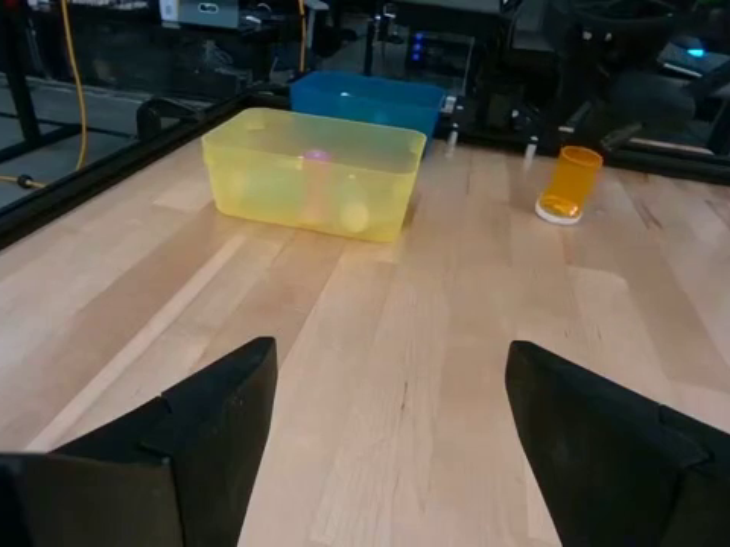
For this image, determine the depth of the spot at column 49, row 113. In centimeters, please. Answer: I'd estimate 319.3 centimeters.
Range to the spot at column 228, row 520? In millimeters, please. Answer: I'd say 79 millimeters.
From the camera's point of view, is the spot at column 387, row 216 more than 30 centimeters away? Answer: yes
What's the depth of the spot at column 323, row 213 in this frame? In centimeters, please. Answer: Estimated at 44.0 centimeters.
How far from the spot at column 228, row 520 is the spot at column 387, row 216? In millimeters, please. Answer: About 368 millimeters.
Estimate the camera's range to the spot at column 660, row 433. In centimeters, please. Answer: It's 6.5 centimeters away.
